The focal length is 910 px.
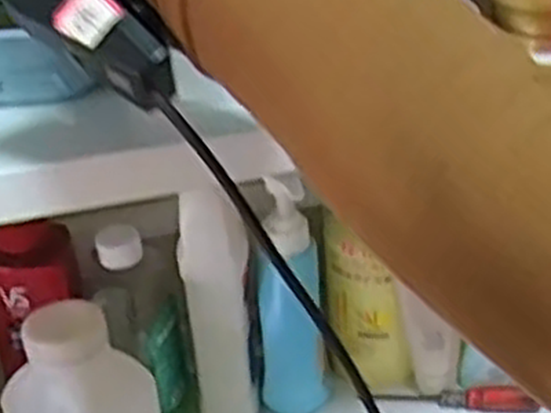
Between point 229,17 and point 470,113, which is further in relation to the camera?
point 229,17

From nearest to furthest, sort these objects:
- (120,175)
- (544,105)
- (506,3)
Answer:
(544,105), (120,175), (506,3)

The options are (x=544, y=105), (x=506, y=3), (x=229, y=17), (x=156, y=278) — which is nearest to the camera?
(x=544, y=105)

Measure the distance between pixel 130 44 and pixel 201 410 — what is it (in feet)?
1.423

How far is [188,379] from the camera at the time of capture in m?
0.739

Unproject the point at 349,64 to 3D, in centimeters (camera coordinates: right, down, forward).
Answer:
(2.3, -4.5, 29.0)

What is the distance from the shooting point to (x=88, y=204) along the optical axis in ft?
1.452

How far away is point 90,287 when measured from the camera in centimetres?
69.4

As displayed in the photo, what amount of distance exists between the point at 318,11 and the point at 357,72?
31 mm

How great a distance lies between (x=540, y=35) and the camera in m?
0.535

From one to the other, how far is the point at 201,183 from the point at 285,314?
133mm

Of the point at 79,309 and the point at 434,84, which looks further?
the point at 79,309

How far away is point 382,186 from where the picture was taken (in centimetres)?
27.7

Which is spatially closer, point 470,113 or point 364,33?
point 470,113

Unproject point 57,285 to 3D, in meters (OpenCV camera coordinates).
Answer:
(-0.147, 0.055, 0.654)

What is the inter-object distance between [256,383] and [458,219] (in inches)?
20.06

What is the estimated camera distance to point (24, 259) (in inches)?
25.96

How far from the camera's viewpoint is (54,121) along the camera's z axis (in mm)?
472

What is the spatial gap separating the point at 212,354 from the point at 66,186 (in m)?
0.302

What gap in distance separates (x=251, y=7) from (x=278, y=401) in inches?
18.92

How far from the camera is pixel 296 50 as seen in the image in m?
0.302

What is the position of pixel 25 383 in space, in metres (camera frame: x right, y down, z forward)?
(-0.158, 0.114, 0.612)

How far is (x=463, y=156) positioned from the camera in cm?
25.4
